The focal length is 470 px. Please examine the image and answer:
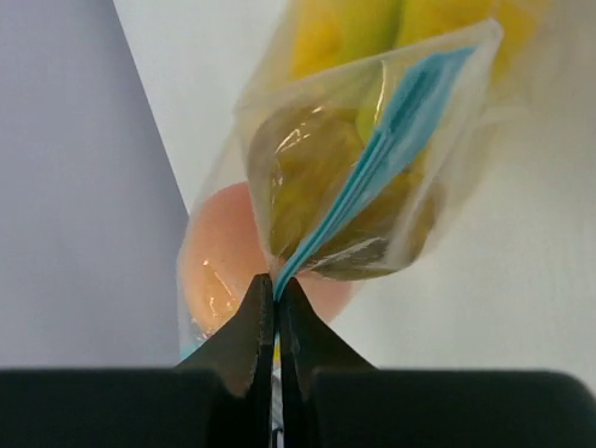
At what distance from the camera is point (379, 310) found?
33.1 cm

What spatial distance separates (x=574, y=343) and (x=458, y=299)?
62 mm

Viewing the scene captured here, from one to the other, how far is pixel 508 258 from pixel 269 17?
0.658ft

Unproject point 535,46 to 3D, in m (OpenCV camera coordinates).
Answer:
(0.088, -0.066, 0.177)

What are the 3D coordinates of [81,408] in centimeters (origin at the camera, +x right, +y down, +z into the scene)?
(-1.5, 1.3, 3.2)

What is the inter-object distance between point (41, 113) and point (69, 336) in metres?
0.277

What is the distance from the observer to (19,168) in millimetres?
528

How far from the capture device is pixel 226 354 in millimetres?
84

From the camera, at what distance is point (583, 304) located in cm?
20.4

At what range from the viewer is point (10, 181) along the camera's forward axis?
1.719 ft

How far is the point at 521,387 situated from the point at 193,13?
1.297ft

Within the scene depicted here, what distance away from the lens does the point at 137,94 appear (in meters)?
0.588

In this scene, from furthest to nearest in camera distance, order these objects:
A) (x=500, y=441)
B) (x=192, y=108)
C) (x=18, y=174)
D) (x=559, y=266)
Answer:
(x=18, y=174) → (x=192, y=108) → (x=559, y=266) → (x=500, y=441)

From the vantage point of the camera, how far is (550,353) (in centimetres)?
22.8

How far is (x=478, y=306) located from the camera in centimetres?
25.4

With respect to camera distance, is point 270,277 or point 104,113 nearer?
point 270,277

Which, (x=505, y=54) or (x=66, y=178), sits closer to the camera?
(x=505, y=54)

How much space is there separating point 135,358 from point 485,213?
55.6 centimetres

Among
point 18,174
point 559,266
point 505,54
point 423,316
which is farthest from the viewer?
point 18,174

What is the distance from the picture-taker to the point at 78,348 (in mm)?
597

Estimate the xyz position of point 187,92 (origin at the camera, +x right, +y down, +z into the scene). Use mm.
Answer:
(-105, -125, 442)

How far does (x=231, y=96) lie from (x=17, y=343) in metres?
0.416

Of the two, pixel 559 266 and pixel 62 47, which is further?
pixel 62 47
